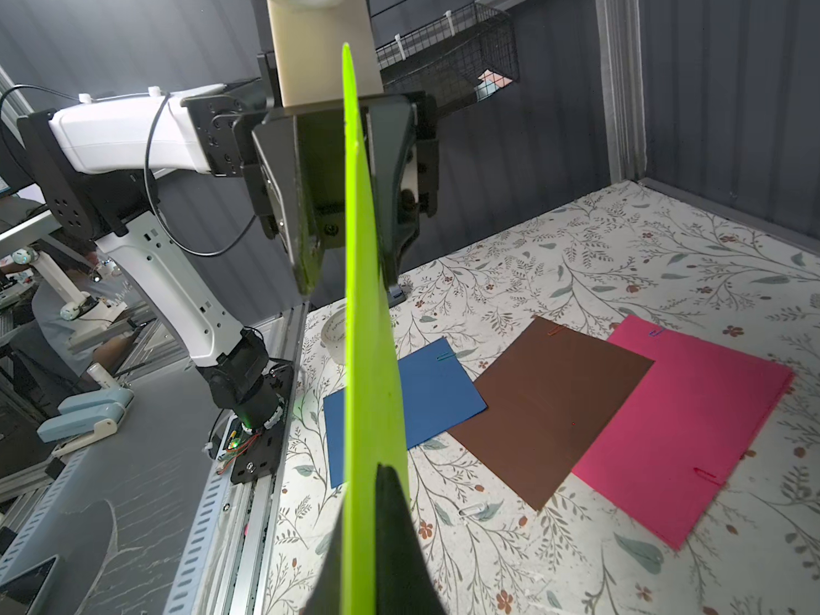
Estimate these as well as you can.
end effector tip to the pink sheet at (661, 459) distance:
367 millimetres.
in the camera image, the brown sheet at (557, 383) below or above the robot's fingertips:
Above.
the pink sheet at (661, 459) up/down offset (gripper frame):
200 millimetres down.
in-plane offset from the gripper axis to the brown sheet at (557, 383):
210 millimetres to the right, then 212 millimetres down.
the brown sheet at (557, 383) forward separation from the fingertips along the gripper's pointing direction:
279 millimetres.
